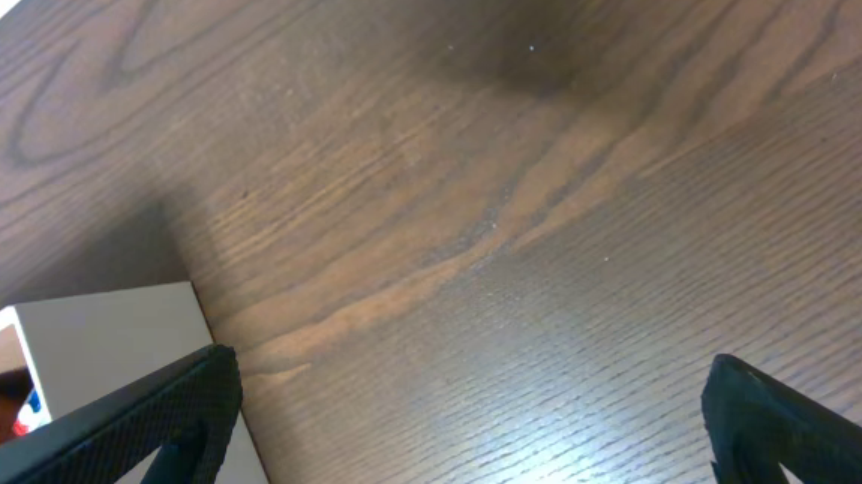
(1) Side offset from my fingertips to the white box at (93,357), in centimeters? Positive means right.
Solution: -18.2
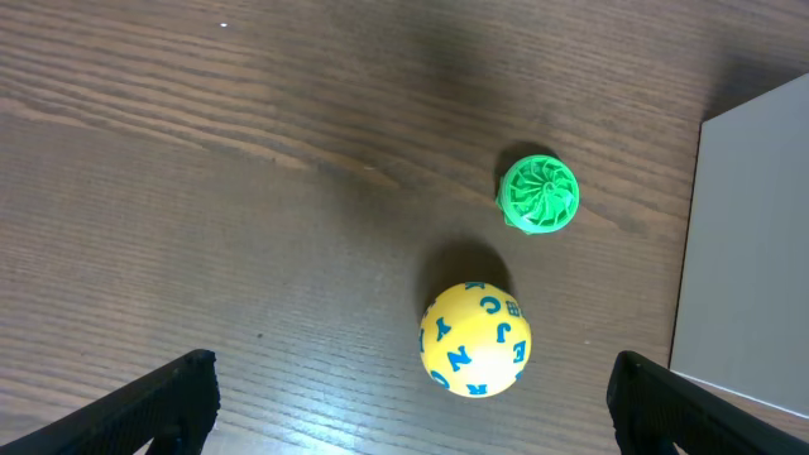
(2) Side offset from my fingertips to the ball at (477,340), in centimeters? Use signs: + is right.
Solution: +3.7
